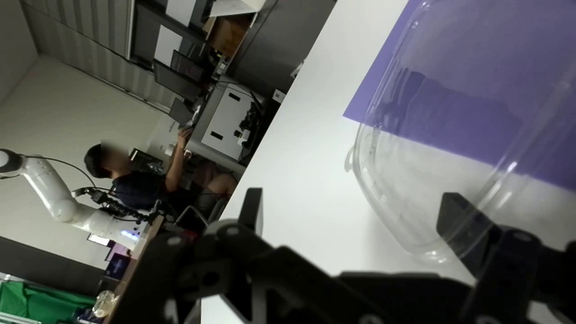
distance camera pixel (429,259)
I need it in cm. The depth is 19 cm.
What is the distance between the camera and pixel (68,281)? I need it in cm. It's roughly 414 cm from the lens.
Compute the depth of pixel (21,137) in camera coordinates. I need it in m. Its depth is about 4.32 m.
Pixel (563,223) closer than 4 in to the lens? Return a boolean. false
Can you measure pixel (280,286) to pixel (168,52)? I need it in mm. Roughly 4112 mm in a straight line.
